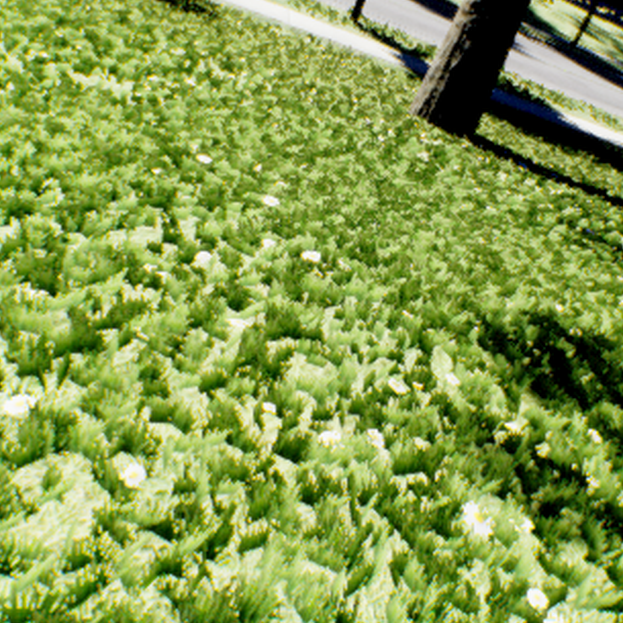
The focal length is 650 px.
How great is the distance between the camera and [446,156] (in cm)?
579

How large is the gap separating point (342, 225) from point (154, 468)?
195 cm

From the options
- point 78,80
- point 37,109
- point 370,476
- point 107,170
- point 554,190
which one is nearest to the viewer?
point 370,476

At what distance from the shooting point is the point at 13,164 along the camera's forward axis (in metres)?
2.80

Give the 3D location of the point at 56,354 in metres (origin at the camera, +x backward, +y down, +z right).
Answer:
(-2.02, 0.11, -0.73)

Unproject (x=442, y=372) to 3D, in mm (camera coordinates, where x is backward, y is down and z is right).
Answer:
(-2652, 234, 532)

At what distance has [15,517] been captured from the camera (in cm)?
155

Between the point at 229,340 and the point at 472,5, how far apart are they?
5.89 meters

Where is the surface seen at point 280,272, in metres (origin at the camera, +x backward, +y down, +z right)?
(-2.88, -0.18, -0.13)

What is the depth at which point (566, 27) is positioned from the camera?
28239 mm

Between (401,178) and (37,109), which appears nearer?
(37,109)

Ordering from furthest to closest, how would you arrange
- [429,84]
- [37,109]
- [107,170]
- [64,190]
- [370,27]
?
[370,27] > [429,84] > [37,109] > [107,170] > [64,190]

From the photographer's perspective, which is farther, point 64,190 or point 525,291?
point 525,291

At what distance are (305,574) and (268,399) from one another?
583mm

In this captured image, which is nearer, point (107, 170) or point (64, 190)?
point (64, 190)

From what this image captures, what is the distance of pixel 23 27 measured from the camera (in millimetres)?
4850

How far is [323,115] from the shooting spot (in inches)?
214

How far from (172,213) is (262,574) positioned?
5.80 feet

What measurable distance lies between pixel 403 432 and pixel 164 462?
2.41 feet

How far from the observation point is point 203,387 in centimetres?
210

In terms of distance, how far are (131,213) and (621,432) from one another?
2.21 meters

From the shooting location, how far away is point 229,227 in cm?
306

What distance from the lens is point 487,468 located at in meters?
2.19
